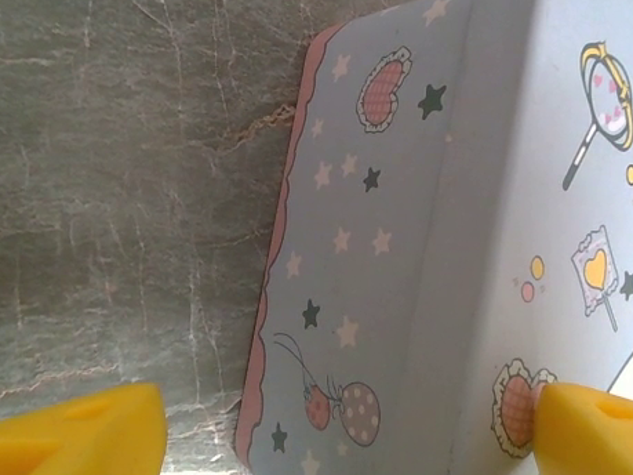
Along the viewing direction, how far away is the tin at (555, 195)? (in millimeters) 87
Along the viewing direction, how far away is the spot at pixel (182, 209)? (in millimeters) 130
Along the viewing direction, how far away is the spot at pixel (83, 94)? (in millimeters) 115
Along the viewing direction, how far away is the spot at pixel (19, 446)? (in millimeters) 75
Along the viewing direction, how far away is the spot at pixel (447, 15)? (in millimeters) 97
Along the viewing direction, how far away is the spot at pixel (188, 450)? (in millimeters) 140
